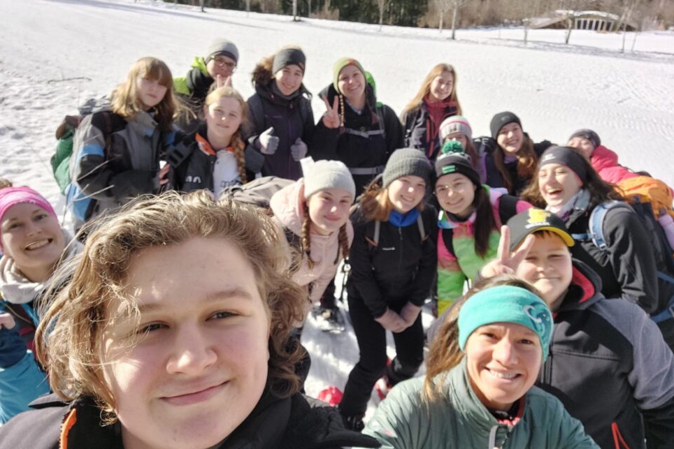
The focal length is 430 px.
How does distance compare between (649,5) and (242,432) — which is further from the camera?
(649,5)

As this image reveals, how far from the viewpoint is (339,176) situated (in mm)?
2619

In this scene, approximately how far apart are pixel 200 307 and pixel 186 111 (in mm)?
2746

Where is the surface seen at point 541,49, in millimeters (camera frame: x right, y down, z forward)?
(10395, -8912, 21751)

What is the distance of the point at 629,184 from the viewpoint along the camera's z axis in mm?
2780

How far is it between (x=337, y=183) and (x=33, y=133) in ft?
26.7

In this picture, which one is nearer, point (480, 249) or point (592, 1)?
point (480, 249)

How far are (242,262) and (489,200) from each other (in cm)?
218

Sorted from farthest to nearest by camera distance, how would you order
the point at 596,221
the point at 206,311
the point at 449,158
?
the point at 449,158 > the point at 596,221 > the point at 206,311

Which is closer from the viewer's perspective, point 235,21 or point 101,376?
point 101,376

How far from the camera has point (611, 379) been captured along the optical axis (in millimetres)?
1722

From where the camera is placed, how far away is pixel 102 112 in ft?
9.72

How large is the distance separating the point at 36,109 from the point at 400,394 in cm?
1059

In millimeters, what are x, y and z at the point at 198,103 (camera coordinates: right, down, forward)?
(-1335, -1169, 4174)

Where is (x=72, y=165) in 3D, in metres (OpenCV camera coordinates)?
(-1.75, -0.39, 2.87)

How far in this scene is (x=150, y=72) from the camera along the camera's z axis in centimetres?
304

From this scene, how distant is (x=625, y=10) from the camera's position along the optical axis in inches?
1144

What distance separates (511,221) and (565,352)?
2.30ft

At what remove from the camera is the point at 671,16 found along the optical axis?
34.8 metres

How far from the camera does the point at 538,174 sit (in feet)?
9.71

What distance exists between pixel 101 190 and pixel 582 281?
9.30ft

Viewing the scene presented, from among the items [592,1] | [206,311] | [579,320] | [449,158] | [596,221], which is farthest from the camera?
[592,1]

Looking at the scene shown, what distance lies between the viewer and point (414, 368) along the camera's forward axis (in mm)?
3021
